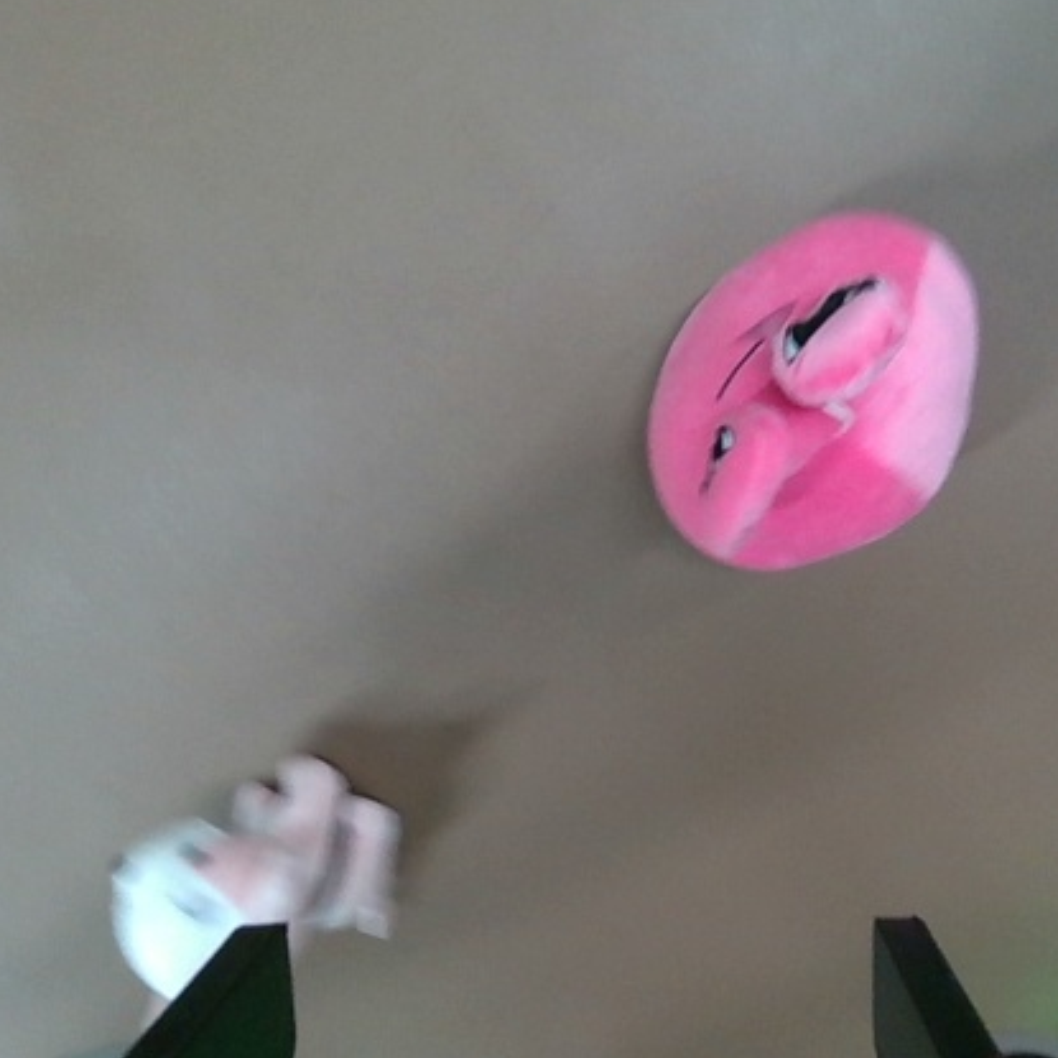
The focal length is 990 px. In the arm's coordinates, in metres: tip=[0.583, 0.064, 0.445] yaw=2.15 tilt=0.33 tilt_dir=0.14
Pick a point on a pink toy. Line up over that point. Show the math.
Pink toy: at (809, 416)
Spot straight below the gripper: (712, 449)
Error right in the image ≈ 0.041 m
Error up in the image ≈ 0.014 m
Image right, in the arm's axes = (cos(yaw), sin(yaw)) = (cos(2.15), sin(2.15)) = (-0.547, 0.837)
Image up, in the arm's axes = (-sin(yaw), cos(yaw)) = (-0.837, -0.547)
Move = error right × image right + error up × image up = 0.041 × (-0.547, 0.837) + 0.014 × (-0.837, -0.547) = (-0.034, 0.027) m
Target = tip + move = (0.583, 0.064) + (-0.034, 0.027) = (0.549, 0.091) m
Distance to move = √((-0.034)² + 0.027²) = 0.043 m
Lined up to begin with (within 0.02 m)? 0.043 ≥ 0.02, so no
